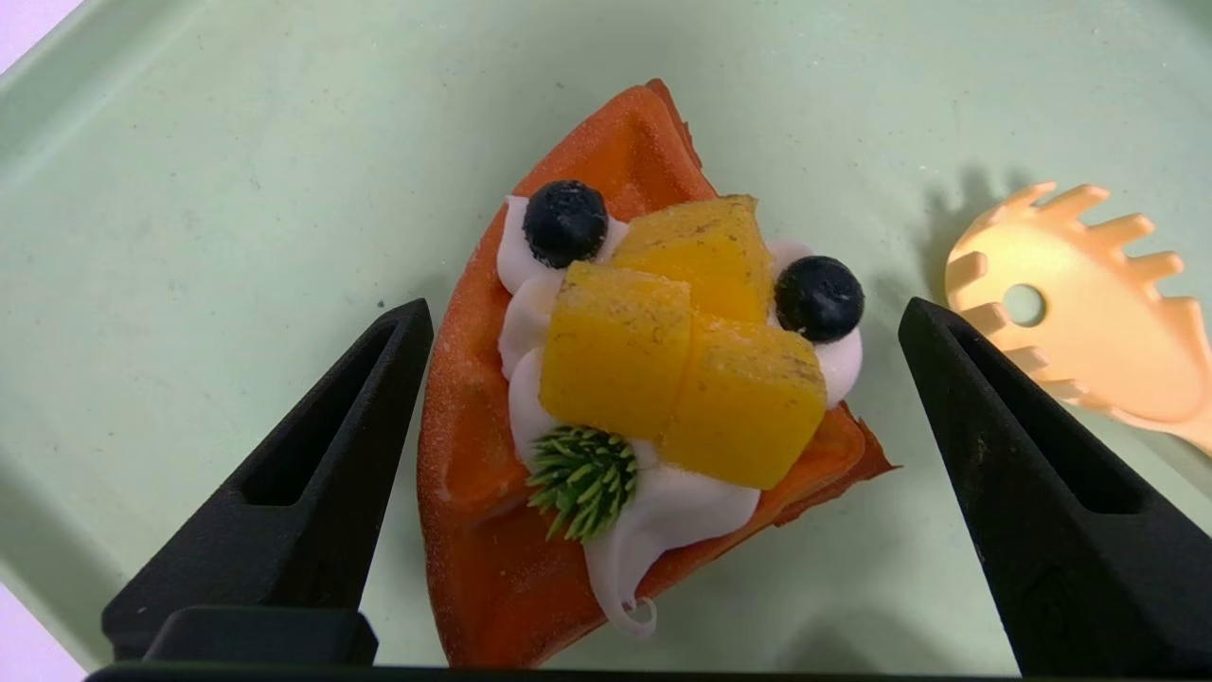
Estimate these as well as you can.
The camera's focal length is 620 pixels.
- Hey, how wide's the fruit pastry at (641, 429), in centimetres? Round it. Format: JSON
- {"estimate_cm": 7}
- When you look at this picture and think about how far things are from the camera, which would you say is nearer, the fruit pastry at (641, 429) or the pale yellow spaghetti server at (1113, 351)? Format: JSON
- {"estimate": "fruit pastry"}
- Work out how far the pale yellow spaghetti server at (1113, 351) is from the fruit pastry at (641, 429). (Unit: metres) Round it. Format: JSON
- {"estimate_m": 0.11}
